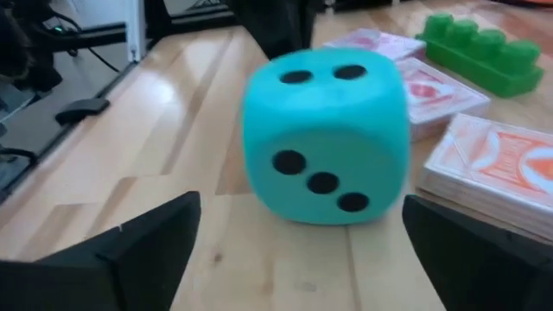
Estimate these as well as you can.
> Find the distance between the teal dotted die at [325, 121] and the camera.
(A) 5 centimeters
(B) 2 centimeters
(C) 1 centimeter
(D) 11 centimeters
D
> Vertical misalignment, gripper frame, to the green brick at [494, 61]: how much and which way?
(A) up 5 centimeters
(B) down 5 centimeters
A
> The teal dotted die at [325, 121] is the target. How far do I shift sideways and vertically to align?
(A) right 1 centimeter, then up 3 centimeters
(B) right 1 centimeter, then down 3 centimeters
A
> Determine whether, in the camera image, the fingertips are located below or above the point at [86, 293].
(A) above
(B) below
A
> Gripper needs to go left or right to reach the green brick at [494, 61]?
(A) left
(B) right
B
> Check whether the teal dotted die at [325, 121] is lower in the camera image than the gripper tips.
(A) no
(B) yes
A
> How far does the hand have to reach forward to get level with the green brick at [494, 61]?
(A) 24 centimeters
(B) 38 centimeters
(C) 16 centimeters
C
